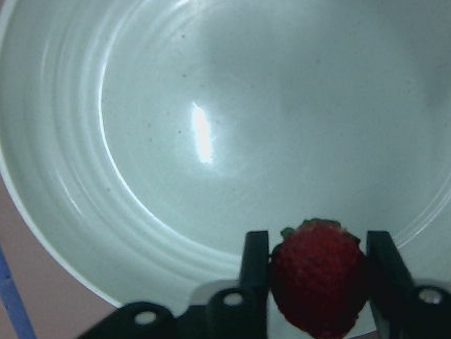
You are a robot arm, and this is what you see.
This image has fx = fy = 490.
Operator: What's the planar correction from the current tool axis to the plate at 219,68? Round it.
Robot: 4 cm left, 6 cm up
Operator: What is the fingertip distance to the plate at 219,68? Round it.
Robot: 8 cm
